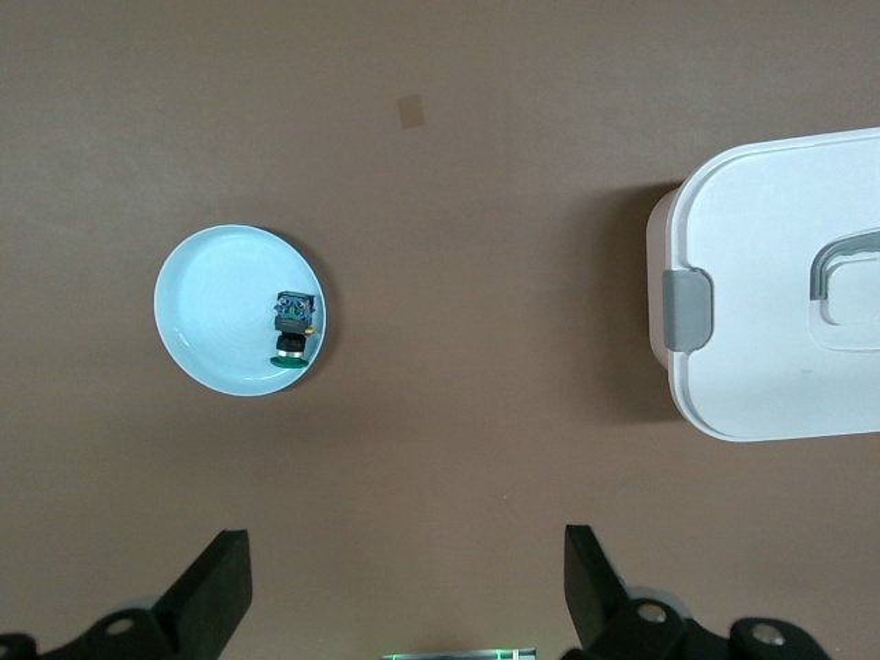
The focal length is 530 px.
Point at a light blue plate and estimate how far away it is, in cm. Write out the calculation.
Location: (222, 281)
Opposite edges: (239, 226), (239, 395)
Apparent size = 395 − 226 = 169 px
True size ≈ 18.4 cm
Depth = focal length × true size / apparent size = 530 × 18.4 / 169 = 57.7 cm
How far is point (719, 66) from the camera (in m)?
0.513
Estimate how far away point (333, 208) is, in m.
0.557
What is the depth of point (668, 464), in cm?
60.5
